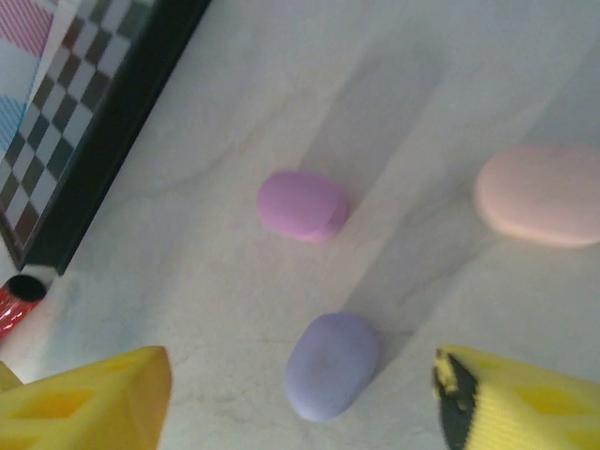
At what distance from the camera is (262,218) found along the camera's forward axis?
9.44 inches

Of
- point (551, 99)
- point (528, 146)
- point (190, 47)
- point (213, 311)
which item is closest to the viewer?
point (528, 146)

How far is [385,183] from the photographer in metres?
0.226

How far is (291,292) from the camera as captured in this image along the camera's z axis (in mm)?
245

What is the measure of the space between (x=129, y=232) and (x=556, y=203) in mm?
337

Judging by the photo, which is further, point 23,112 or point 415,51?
point 23,112

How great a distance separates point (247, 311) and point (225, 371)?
4.5 cm

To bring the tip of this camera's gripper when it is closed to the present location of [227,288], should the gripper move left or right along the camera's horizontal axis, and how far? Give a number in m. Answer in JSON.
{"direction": "left", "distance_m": 0.052}

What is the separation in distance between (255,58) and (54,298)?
13.12 inches

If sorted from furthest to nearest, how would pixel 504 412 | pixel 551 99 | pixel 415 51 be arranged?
pixel 415 51 → pixel 551 99 → pixel 504 412

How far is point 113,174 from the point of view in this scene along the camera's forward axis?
15.26 inches

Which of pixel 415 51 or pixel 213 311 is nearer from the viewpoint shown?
pixel 415 51

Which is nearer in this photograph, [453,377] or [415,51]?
[453,377]

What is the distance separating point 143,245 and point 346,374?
0.231m

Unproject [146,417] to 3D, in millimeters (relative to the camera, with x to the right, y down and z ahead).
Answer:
(-33, 42, 81)

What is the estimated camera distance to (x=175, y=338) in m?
0.291

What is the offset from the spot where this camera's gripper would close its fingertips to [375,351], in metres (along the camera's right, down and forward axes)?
(0.041, 0.032, 0.105)

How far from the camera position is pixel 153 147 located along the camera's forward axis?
36.6 centimetres

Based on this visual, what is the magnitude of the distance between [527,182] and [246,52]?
0.838 feet

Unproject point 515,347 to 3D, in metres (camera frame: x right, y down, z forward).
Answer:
(0.104, 0.057, 0.173)

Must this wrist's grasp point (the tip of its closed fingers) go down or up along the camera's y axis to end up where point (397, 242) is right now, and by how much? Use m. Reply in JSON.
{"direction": "up", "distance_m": 0.026}

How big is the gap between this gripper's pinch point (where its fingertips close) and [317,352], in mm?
111

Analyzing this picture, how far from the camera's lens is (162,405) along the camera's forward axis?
89 millimetres

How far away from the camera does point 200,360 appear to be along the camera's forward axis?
27.3 cm

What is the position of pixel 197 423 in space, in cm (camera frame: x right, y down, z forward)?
(-7.0, 14.1, 26.2)

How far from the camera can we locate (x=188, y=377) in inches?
10.83

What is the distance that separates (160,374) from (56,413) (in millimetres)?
22
